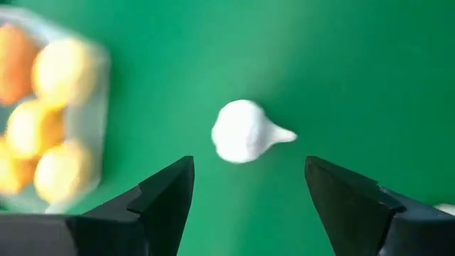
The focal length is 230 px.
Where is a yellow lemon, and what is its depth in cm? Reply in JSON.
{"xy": [35, 132], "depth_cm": 23.7}
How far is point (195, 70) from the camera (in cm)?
24.1
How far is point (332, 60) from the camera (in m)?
0.21
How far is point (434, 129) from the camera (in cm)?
20.5
